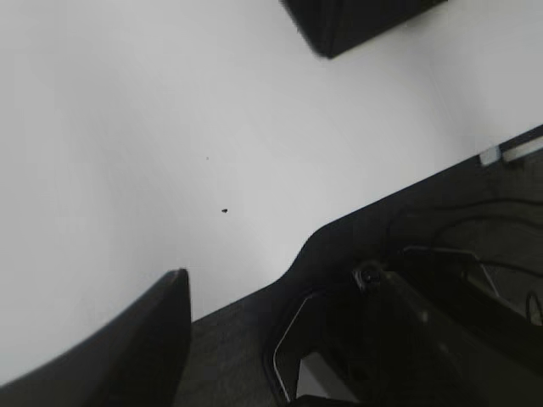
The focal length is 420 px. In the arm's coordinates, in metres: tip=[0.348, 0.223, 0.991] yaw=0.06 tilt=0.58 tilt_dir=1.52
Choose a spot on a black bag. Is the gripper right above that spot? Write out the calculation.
Black bag: pixel (356, 20)
Going straight down, the gripper lands at: (254, 290)
Offset right in the picture ≈ 0.081 m
Offset up in the picture ≈ 0.228 m
Picture right, in the arm's axes = (cos(yaw), sin(yaw)) = (cos(0.06), sin(0.06)) = (0.998, 0.060)
Picture up, in the arm's axes = (-sin(yaw), cos(yaw)) = (-0.060, 0.998)
Move = offset right * picture right + offset up * picture up = 0.081 * (0.998, 0.060) + 0.228 * (-0.060, 0.998) = (0.067, 0.232) m
Target = tip + move = (0.348, 0.223) + (0.067, 0.232) = (0.415, 0.455) m
Length of the move = sqrt(0.067^2 + 0.232^2) = 0.241 m
Lined up (within 0.02 m)? 0.241 >= 0.02, so no
